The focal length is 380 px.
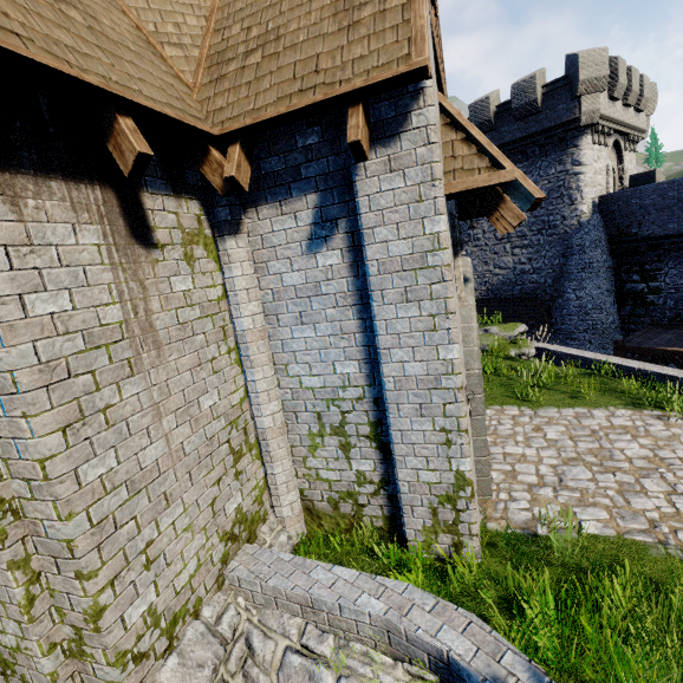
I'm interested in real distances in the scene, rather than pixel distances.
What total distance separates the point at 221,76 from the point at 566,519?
7.88 meters

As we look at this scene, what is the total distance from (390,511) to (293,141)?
527 cm

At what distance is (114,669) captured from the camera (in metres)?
3.42

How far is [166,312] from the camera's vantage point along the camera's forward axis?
425cm

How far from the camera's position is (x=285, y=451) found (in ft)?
19.0

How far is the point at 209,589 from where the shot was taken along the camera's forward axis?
457cm

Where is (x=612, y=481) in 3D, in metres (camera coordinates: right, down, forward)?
(4.46, 2.30, 6.37)

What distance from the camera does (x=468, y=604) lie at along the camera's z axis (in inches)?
181

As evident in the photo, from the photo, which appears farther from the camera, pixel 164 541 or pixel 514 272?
pixel 514 272

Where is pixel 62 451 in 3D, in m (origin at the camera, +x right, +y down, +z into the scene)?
(-2.32, 0.91, 3.09)

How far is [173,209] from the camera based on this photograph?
176 inches

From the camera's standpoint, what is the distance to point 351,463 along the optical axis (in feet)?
18.4

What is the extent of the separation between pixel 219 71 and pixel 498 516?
754cm

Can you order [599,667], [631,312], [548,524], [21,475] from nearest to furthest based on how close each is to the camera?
[21,475], [599,667], [548,524], [631,312]

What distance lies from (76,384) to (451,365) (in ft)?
12.7

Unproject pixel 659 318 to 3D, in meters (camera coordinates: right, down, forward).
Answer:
(16.94, -1.24, 20.54)

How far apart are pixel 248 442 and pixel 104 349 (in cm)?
263

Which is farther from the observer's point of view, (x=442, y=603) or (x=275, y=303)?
(x=275, y=303)

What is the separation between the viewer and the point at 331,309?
5125mm

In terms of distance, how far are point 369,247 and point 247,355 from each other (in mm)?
2298

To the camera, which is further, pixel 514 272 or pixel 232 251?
pixel 514 272

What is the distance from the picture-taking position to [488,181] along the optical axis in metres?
4.19

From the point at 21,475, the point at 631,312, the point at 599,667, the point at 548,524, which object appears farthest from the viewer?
the point at 631,312
